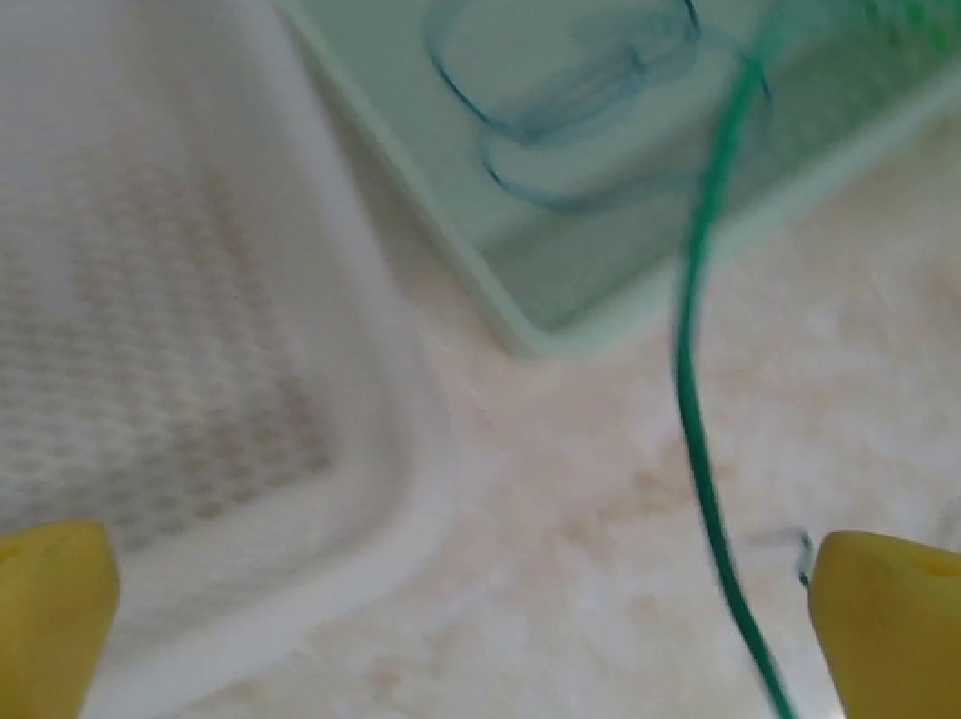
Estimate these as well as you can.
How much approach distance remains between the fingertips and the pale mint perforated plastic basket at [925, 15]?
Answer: 0.27 meters.
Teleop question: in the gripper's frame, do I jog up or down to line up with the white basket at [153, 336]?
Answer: Down.
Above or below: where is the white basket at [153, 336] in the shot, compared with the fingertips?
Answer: Above.
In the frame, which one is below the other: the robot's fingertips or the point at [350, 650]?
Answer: The point at [350, 650].
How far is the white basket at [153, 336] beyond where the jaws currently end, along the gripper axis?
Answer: 0.20 meters.
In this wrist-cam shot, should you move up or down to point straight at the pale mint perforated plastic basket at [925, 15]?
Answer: Up.
